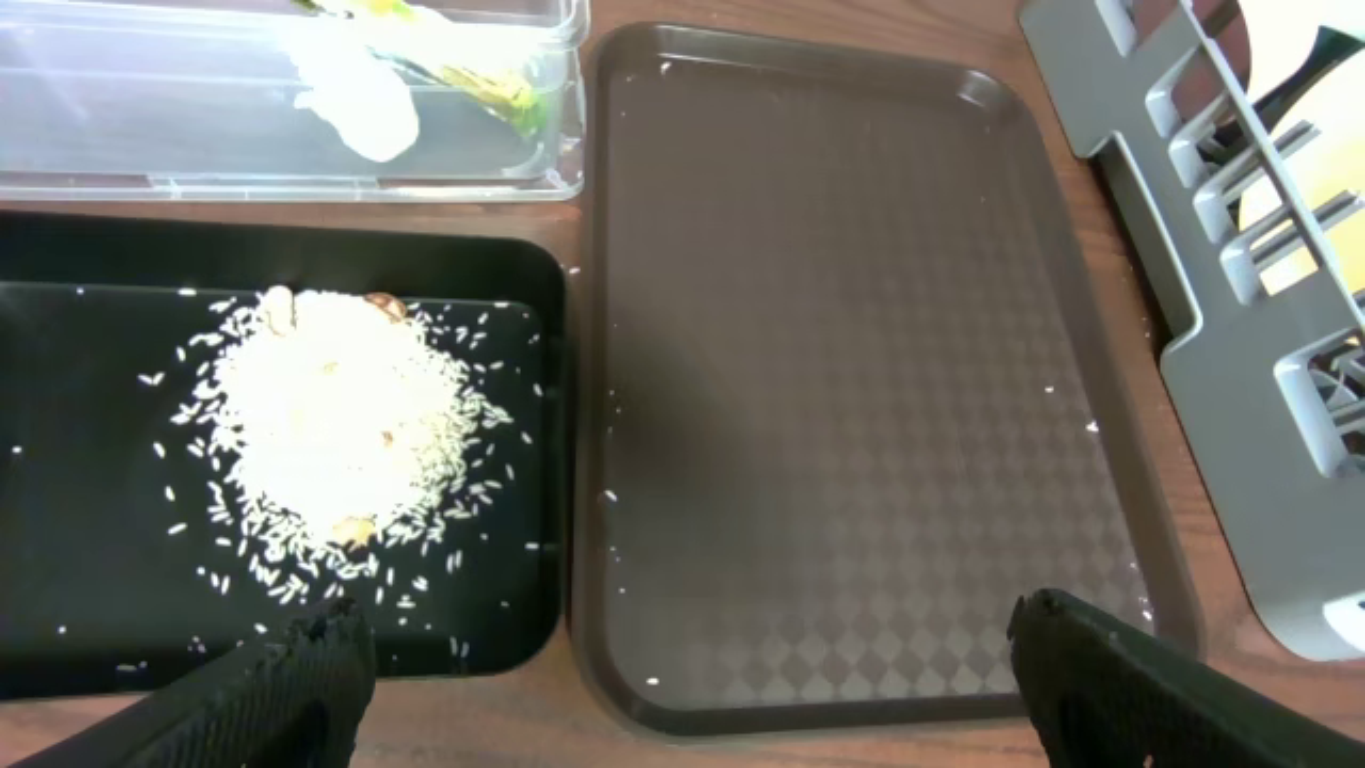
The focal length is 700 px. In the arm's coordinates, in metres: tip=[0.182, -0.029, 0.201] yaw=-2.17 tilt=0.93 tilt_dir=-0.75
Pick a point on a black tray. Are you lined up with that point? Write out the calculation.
Black tray: at (864, 468)
Going straight down, the gripper lands at: (579, 694)
Gap right in the picture ≈ 0.133 m
Gap up in the picture ≈ 0.104 m
Picture right, in the arm's axes = (cos(yaw), sin(yaw)) = (cos(-2.17), sin(-2.17)) = (-0.564, -0.826)
Picture up, in the arm's axes = (-sin(yaw), cos(yaw)) = (0.826, -0.564)
Move = gap right · picture right + gap up · picture up = 0.133 · (-0.564, -0.826) + 0.104 · (0.826, -0.564) = (0.011, -0.169) m
Target = tip + move = (0.182, -0.029) + (0.011, -0.169) = (0.193, -0.198) m
Distance to move = √(0.011² + (-0.169)²) = 0.169 m
Lined up (within 0.02 m)? 0.169 ≥ 0.02, so no
